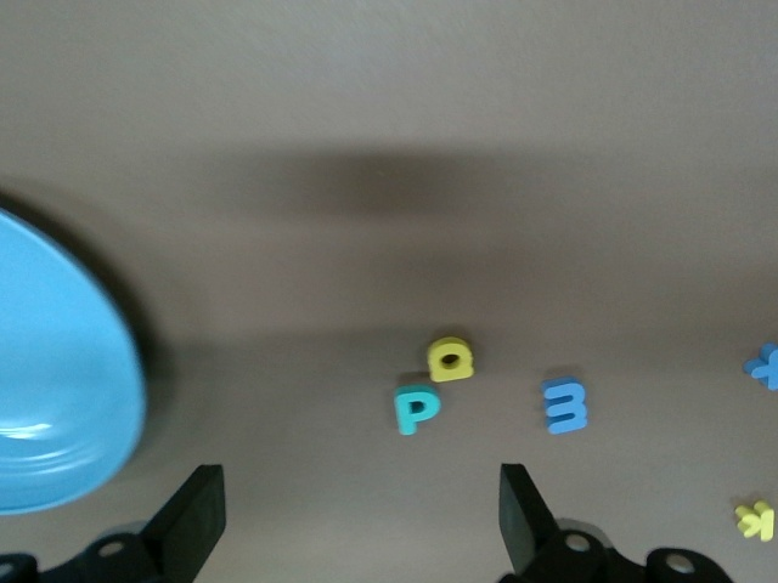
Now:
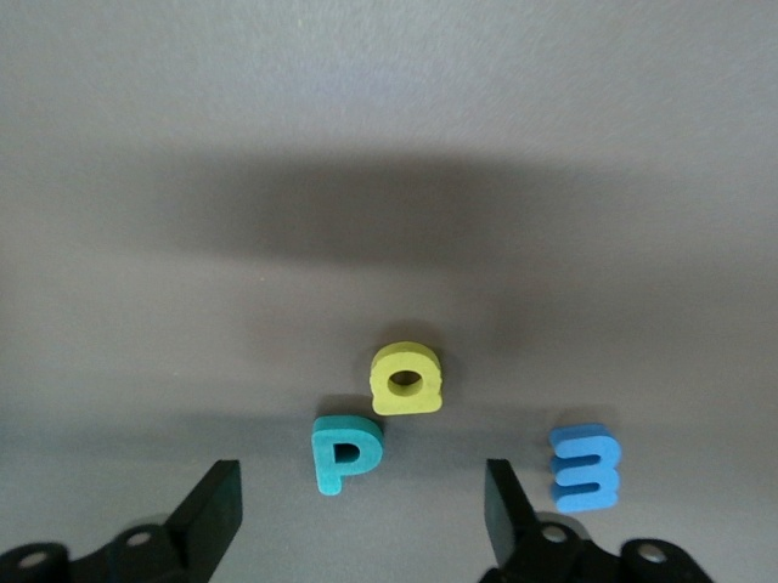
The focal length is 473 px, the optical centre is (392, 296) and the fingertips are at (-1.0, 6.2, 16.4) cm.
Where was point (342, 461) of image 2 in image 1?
[414, 412]
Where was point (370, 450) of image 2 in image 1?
[432, 403]
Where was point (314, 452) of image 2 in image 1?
[396, 408]
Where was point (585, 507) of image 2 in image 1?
[567, 429]
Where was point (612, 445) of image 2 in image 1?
[579, 388]
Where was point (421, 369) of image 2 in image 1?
[459, 352]
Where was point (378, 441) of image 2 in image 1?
[437, 397]
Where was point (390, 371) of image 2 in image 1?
[440, 355]
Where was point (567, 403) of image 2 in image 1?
[549, 365]
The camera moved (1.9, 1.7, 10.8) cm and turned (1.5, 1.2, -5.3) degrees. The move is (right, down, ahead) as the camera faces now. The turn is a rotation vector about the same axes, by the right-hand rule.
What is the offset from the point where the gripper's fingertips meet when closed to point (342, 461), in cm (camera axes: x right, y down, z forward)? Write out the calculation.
In image 1: (414, 412)
Lens distortion: small
Without the rotation = (414, 412) rotated by (-1.5, -1.2, 5.3) degrees = (393, 426)
Disparity in x = 393 - 342 = 51 px
Pixels from centre = 393 - 392 = 1 px
Depth = (focal length * move right - pixels from centre * move ahead) / disparity = (473 * 1.9 - 1 * 10.8) / 51 = (898.7 - 10.8) / 51 = 887.9 / 51 = 17.4 cm
Right of the camera = (x - centre x) * depth / focal length = (342 - 392) * 17.4 / 473 = -1.8 cm
Down from the camera = (y - centre y) * depth / focal length = (461 - 296) * 17.4 / 473 = 6.1 cm
Offset = (right, down, depth) - fingertips = (-1.8, 6.1, 17.4) - (-1.0, 6.2, 16.4) = (-0.8, -0.1, 1.0) cm
Between the fingers? maybe
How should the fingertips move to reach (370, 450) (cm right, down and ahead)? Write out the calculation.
In image 1: (432, 403)
Lens distortion: small
Without the rotation = (432, 403) rotated by (-1.5, -1.2, 5.3) degrees = (412, 419)
Disparity in x = 412 - 370 = 42 px
Pixels from centre = 412 - 392 = 20 px
Depth = (focal length * move right - pixels from centre * move ahead) / disparity = (473 * 1.9 - 20 * 10.8) / 42 = (898.7 - 216) / 42 = 682.7 / 42 = 16.3 cm
Right of the camera = (x - centre x) * depth / focal length = (370 - 392) * 16.3 / 473 = -0.8 cm
Down from the camera = (y - centre y) * depth / focal length = (450 - 296) * 16.3 / 473 = 5.3 cm
Offset = (right, down, depth) - fingertips = (-0.8, 5.3, 16.3) - (-1.0, 6.2, 16.4) = (0.2, -0.9, -0.1) cm
Between the fingers? yes
